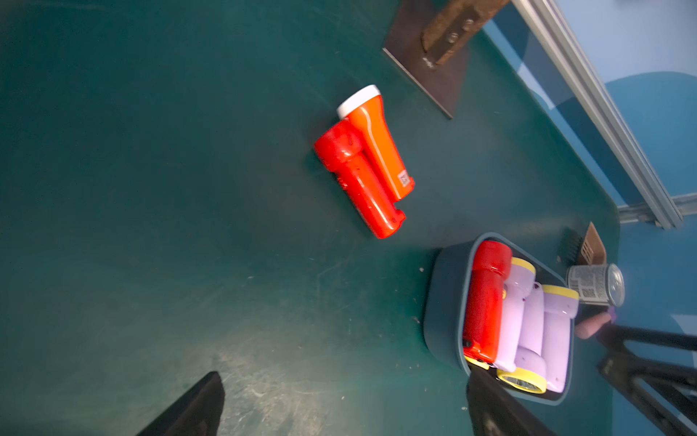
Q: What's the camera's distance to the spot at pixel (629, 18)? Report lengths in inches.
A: 15.0 inches.
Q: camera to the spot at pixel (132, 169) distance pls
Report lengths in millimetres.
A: 189 millimetres.
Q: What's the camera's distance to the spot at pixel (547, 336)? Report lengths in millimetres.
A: 299 millimetres.
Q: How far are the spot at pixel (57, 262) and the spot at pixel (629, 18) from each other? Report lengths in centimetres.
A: 75.3 centimetres.
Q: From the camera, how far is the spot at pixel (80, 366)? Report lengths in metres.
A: 0.166 metres.
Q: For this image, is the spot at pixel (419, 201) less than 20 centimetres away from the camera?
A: No.
